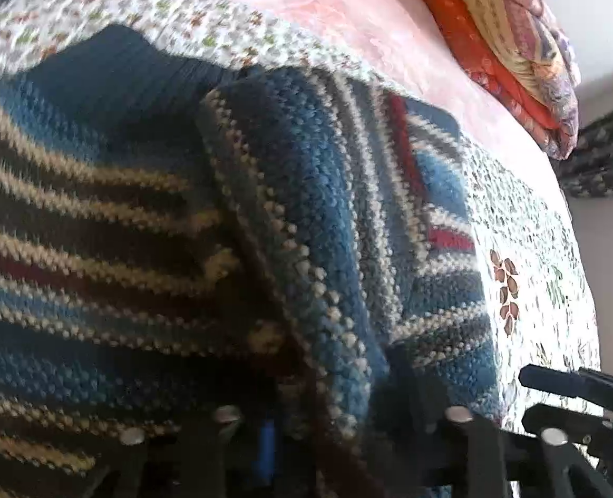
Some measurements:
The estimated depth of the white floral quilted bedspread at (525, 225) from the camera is 42.0 cm.
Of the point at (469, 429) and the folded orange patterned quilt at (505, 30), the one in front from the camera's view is the point at (469, 429).
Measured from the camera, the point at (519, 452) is 5.7 cm away.
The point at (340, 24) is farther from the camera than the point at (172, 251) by 20.6 cm.
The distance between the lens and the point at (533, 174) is 55.1 cm.
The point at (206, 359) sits 11.9 cm from the camera.
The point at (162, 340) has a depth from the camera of 11.3 cm.
